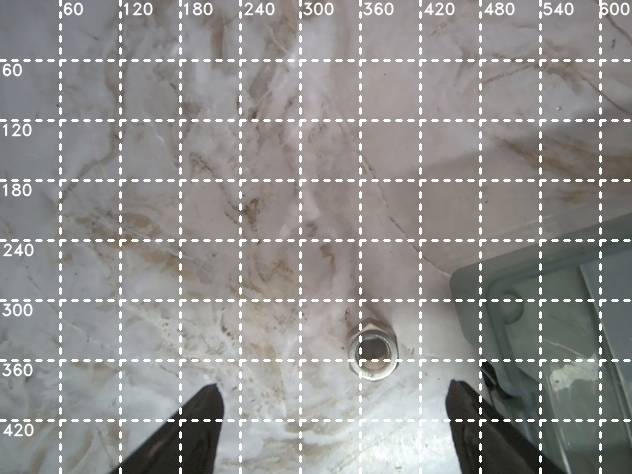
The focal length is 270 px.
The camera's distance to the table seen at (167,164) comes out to 15.1cm.
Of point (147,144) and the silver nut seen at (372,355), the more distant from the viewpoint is point (147,144).
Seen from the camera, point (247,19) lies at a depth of 14.5cm.
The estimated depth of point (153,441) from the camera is 7.1cm.
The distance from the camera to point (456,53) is 12.9cm.
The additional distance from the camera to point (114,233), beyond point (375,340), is 2.5cm.
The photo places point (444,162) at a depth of 12.9cm.
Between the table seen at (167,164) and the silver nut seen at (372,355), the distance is 14.2cm.
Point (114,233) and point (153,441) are 12.0cm apart.
